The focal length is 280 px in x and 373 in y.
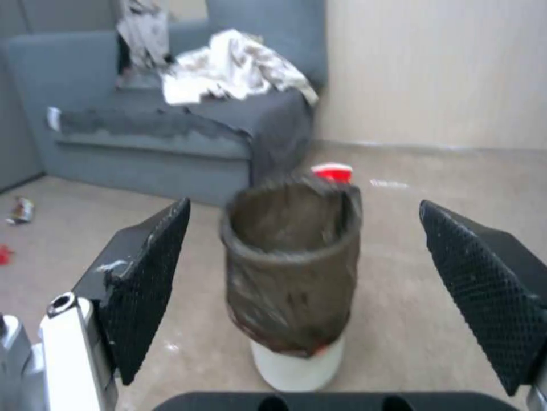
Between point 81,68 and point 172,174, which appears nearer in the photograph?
point 172,174

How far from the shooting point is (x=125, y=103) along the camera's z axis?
1.32 meters

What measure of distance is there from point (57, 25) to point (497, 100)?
93.11 inches

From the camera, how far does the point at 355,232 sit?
1.459 feet

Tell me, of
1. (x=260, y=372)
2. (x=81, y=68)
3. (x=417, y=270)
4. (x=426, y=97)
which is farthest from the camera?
(x=81, y=68)

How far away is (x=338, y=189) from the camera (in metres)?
0.56

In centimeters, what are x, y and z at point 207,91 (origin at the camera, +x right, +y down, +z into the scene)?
(-28.7, -38.5, 120.8)

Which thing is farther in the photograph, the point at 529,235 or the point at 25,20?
the point at 25,20

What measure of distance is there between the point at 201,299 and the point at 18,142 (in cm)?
153.1

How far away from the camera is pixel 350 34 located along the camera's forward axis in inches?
55.80

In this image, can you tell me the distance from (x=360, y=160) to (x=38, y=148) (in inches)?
71.10

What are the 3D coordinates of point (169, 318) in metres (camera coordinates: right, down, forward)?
(-0.264, 0.207, 0.709)

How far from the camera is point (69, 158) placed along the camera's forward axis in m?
1.50

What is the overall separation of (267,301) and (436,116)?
1346mm

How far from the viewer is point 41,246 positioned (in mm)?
1040

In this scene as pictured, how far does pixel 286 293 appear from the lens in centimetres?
40.7

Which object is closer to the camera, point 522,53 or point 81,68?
point 522,53

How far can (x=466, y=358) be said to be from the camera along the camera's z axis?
55.1 centimetres

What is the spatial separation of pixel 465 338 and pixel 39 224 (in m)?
1.53

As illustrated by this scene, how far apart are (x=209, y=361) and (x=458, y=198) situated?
0.96 meters

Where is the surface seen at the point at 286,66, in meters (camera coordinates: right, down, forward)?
(0.064, -0.512, 1.331)

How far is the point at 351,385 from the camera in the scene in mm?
536

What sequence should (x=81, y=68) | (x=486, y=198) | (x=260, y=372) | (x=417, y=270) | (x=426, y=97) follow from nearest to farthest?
(x=260, y=372), (x=417, y=270), (x=486, y=198), (x=426, y=97), (x=81, y=68)
